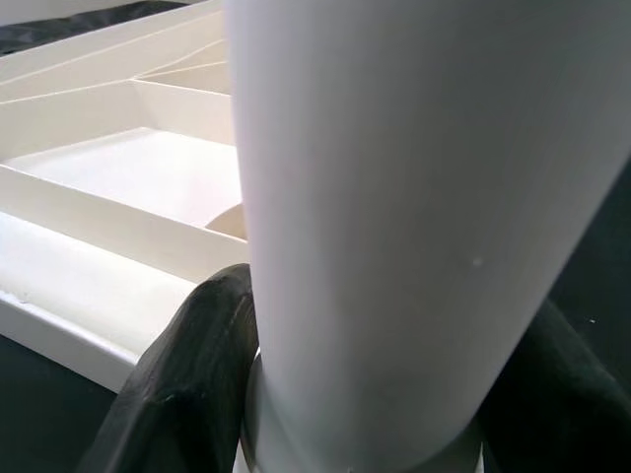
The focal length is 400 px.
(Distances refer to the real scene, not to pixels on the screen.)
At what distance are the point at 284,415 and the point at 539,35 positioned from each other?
61 millimetres

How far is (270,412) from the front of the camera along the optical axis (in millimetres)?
66

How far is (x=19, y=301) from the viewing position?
0.457 ft

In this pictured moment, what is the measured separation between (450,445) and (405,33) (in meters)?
0.059

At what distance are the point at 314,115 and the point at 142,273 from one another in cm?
15.5

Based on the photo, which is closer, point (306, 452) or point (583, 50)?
point (583, 50)

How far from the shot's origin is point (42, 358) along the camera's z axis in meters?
0.148

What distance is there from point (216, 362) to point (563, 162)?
54 millimetres

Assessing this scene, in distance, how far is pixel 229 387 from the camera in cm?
6.3

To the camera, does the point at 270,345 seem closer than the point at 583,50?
No

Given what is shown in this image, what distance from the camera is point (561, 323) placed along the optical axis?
0.063m

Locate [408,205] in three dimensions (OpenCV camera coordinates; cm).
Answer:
(1.1, -0.3, 4.8)

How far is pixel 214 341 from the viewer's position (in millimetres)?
62

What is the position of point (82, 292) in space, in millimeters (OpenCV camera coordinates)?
(-100, 26, 170)

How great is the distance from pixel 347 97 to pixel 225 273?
0.150ft

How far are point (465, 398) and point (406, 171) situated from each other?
0.116ft

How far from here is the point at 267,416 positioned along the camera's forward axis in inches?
2.60

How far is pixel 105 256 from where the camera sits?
0.614 feet

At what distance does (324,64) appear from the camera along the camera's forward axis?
0.043 meters

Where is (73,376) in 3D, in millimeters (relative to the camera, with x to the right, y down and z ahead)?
(-86, 52, 142)
